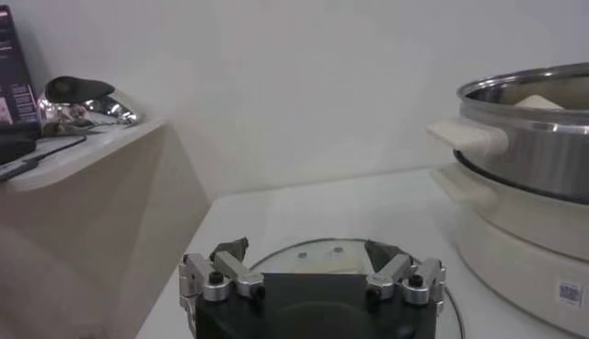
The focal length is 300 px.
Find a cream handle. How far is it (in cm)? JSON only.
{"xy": [471, 136], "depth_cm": 28.6}
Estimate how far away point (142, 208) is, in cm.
74.3
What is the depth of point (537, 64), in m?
0.585
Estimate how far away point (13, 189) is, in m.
0.359
